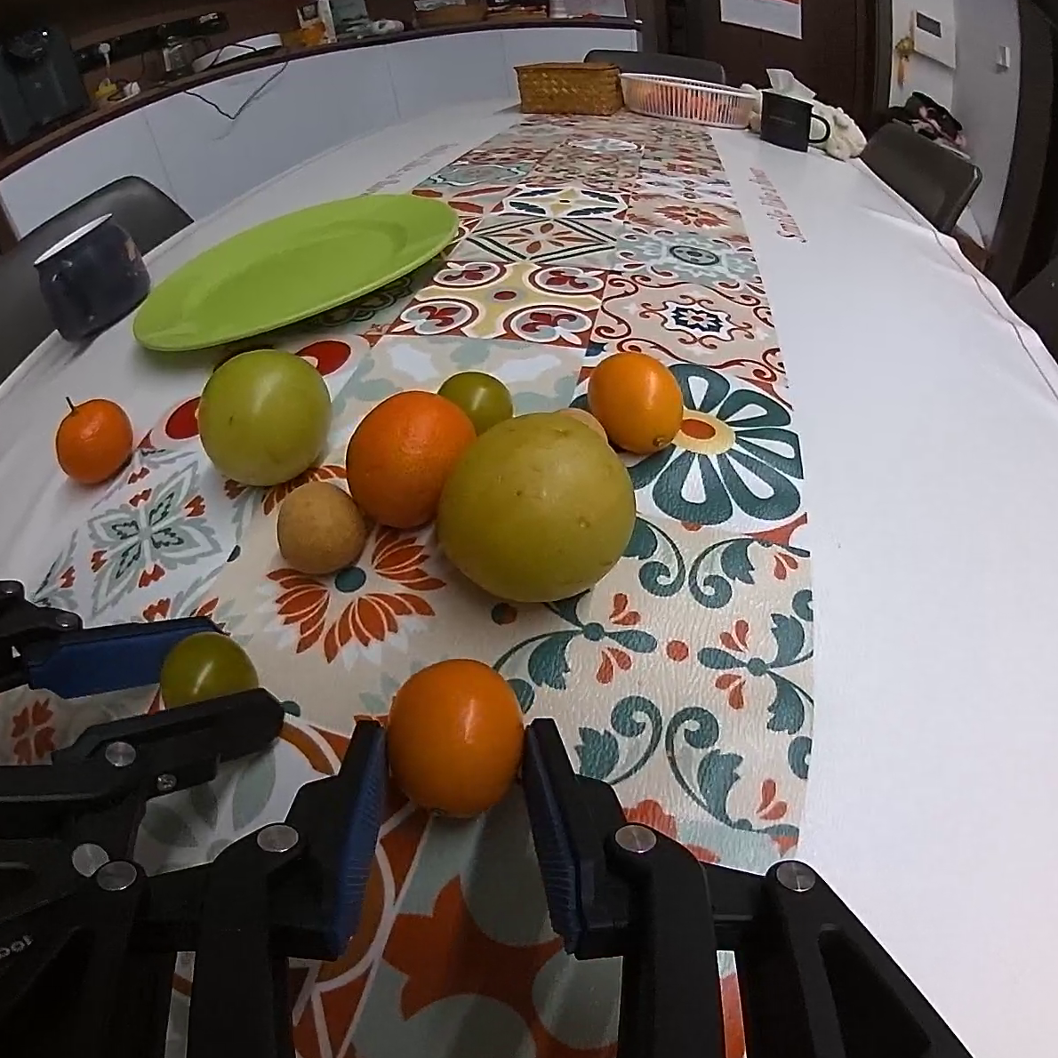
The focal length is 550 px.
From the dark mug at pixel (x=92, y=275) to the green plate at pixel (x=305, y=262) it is one hundred eighty-one millimetres.
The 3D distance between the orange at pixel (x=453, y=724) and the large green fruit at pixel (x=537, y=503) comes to fifty-three millimetres.
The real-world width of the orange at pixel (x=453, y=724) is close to twenty-nine millimetres.
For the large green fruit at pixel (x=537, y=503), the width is forty-eight millimetres.
